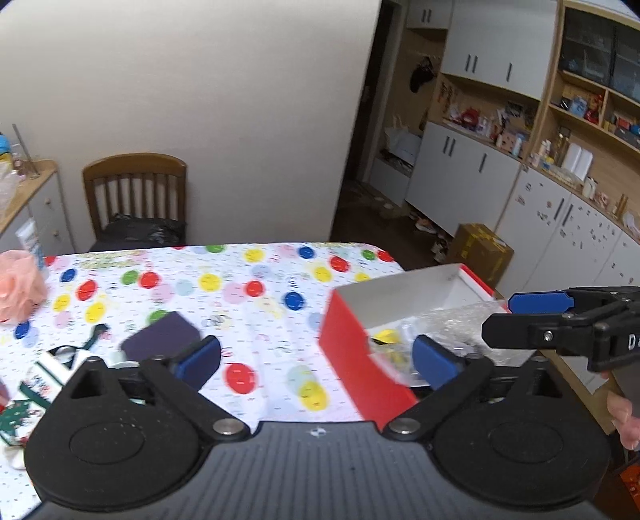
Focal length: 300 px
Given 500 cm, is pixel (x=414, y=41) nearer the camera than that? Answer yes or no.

Yes

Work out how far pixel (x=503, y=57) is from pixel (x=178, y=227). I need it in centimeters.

234.3 cm

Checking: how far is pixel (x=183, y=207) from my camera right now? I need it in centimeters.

107.0 cm

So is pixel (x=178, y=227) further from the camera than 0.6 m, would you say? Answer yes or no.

Yes

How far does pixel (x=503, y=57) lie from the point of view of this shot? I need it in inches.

56.7 in

